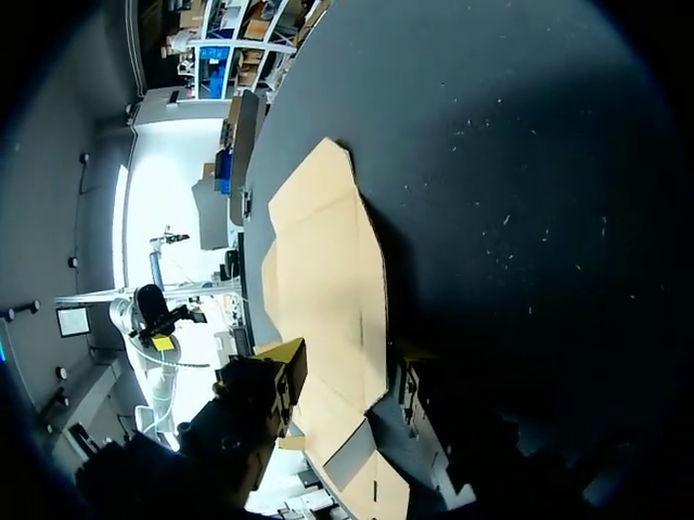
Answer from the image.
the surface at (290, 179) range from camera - 210 millimetres
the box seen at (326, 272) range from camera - 161 millimetres
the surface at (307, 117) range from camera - 186 millimetres
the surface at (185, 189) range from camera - 2535 millimetres
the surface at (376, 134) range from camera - 104 millimetres
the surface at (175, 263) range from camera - 2440 millimetres
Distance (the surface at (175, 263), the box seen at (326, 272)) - 3271 millimetres
